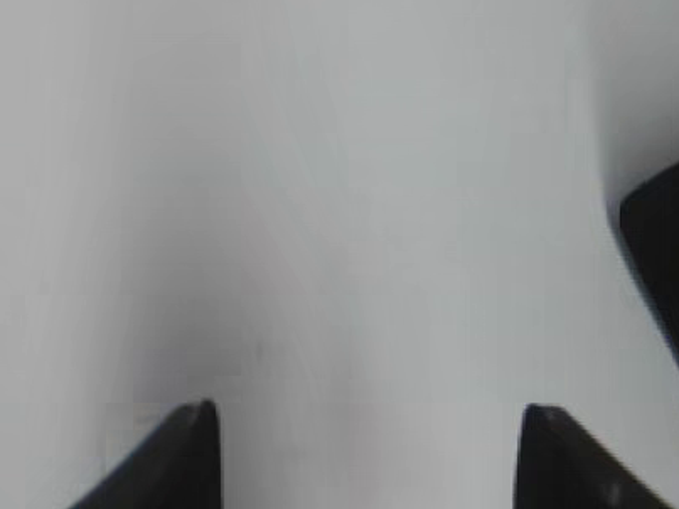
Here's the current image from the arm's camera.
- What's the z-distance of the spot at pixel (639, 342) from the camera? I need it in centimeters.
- It's 36.2 cm away.
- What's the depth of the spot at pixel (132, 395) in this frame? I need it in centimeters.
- 38.2 cm or so.
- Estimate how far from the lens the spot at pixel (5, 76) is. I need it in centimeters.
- 42.7 cm.
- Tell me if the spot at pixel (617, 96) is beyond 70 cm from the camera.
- No.
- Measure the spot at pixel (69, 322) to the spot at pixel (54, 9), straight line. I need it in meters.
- Best guess: 0.166 m.
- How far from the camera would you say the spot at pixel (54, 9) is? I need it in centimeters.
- The spot at pixel (54, 9) sits about 43.3 cm away.
